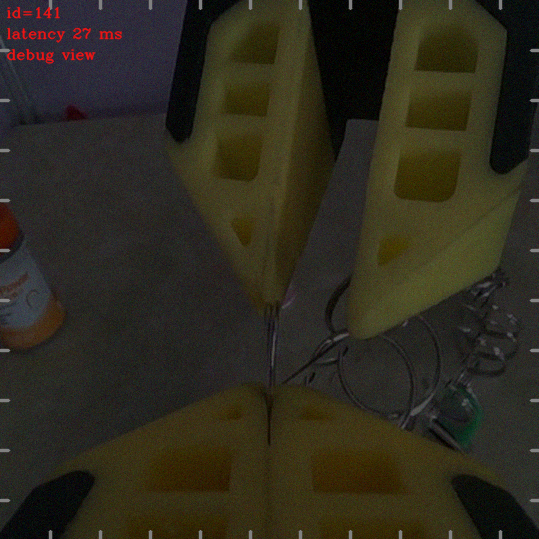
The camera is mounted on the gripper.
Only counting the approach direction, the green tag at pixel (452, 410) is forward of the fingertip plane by 159 mm.
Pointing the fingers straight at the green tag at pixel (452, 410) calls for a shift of 104 mm to the right and 191 mm down.
